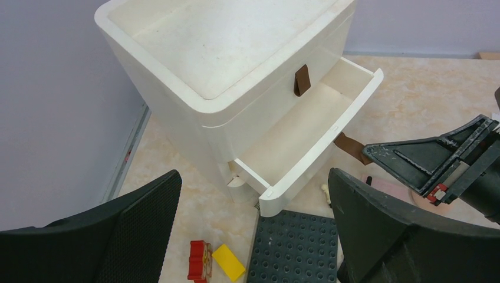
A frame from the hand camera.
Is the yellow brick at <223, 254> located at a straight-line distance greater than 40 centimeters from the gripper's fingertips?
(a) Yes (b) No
b
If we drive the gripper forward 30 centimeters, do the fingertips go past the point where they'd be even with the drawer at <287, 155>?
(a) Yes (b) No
a
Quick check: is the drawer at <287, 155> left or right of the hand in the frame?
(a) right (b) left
a
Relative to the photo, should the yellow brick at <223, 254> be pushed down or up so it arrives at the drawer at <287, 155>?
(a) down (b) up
b
